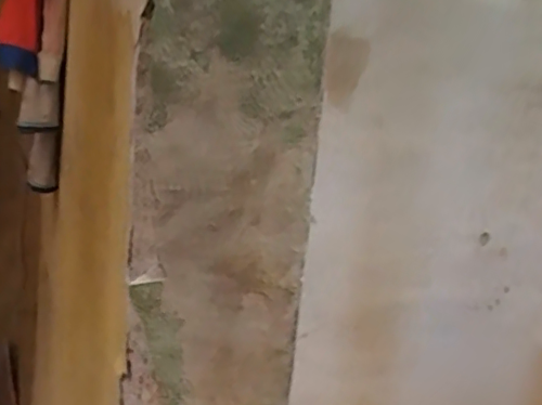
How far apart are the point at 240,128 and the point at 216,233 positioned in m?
0.068

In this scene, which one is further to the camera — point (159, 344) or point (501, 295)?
point (501, 295)

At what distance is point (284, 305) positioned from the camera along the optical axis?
16.78 inches

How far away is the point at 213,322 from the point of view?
0.409m

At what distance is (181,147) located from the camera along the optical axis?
37.5cm

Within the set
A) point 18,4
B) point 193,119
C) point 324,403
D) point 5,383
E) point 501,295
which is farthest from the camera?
point 5,383

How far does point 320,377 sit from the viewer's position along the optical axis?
1.352 meters

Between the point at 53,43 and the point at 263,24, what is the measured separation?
734mm

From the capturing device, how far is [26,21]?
1.009m

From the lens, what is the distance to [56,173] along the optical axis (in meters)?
1.089

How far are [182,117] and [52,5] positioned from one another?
74.7 centimetres

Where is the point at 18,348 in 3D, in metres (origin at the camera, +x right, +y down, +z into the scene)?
(-0.972, 0.563, 2.365)

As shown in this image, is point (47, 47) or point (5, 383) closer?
point (47, 47)

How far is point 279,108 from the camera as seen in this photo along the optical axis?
15.66 inches

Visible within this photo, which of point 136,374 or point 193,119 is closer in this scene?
point 193,119

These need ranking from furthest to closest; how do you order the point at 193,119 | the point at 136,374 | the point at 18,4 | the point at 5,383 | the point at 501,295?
the point at 5,383 → the point at 501,295 → the point at 18,4 → the point at 136,374 → the point at 193,119

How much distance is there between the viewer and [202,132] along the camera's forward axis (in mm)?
387

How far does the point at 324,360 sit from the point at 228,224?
1.009 m

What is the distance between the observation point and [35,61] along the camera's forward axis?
3.340 ft

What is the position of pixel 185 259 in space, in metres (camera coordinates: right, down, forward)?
(-0.054, 0.036, 0.394)

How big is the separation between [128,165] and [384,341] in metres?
1.020

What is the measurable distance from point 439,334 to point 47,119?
3.163 ft

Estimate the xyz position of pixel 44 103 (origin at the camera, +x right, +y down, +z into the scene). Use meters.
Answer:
(-0.381, -0.167, 1.032)
